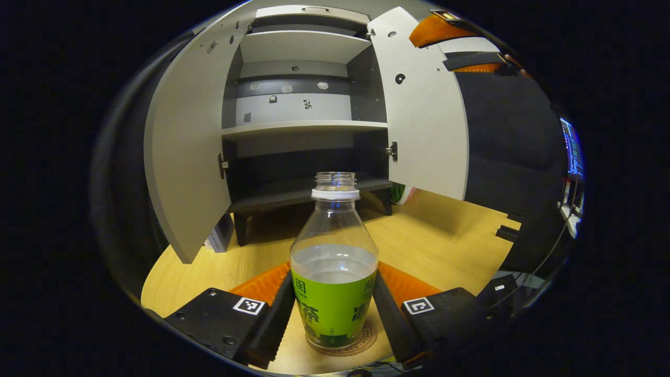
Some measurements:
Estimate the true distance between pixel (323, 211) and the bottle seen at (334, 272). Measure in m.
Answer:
Estimated: 0.043 m.
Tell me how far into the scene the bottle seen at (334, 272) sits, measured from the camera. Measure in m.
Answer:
0.088 m or so.
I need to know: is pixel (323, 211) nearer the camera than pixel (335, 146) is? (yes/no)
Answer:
Yes.
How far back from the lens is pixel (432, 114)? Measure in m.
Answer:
It's 0.290 m away.
